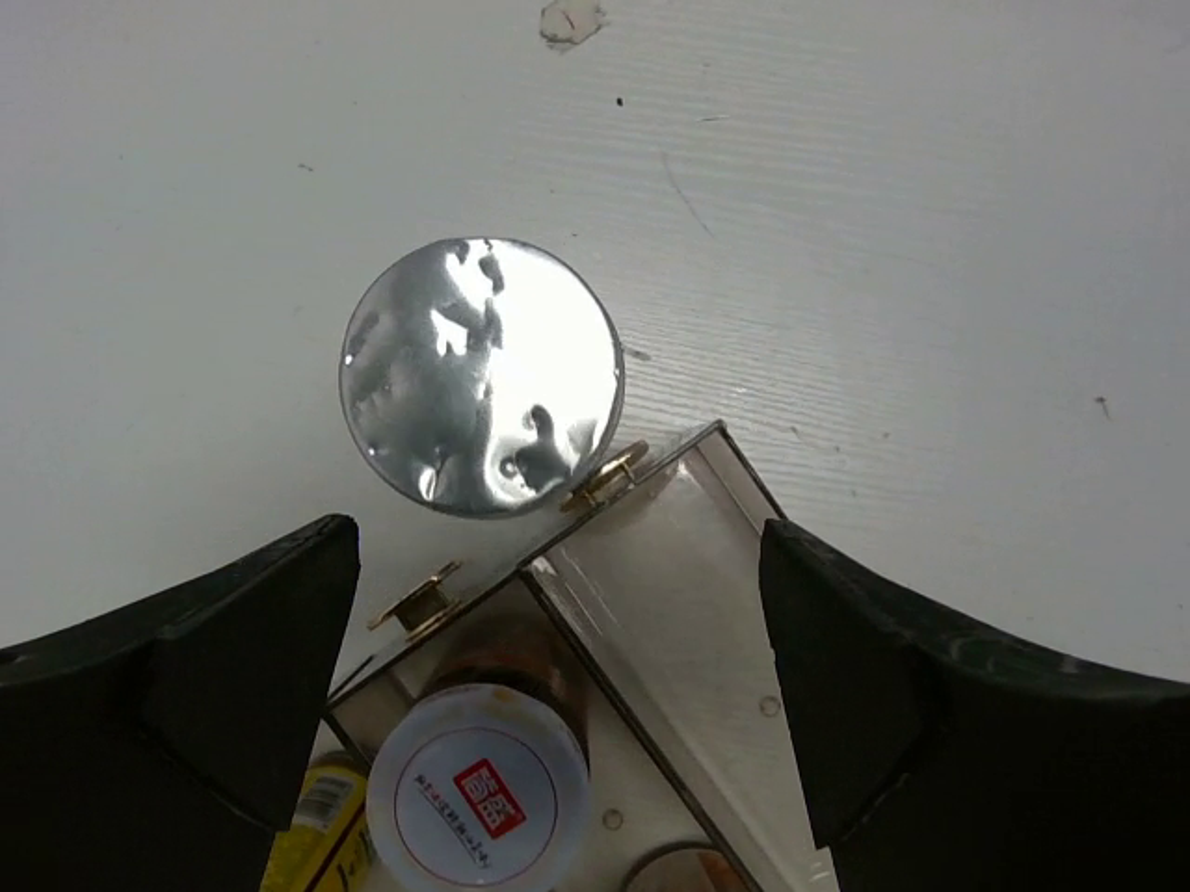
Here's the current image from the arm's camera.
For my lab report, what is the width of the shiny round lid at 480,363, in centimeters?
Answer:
approx. 5.7 cm
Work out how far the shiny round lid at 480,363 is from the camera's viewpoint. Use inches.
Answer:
approx. 5.7 in
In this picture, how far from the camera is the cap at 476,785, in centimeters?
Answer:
approx. 19.6 cm
